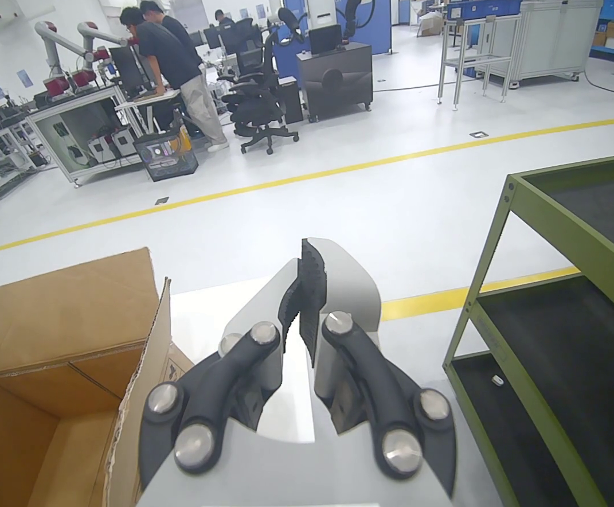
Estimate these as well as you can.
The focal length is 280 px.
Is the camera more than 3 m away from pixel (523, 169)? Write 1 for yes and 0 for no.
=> 0
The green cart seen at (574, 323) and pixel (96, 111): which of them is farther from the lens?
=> pixel (96, 111)
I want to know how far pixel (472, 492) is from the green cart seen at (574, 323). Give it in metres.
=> 0.547
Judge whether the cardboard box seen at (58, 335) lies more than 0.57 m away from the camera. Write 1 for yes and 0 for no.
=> 0
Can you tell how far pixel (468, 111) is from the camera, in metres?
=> 2.680
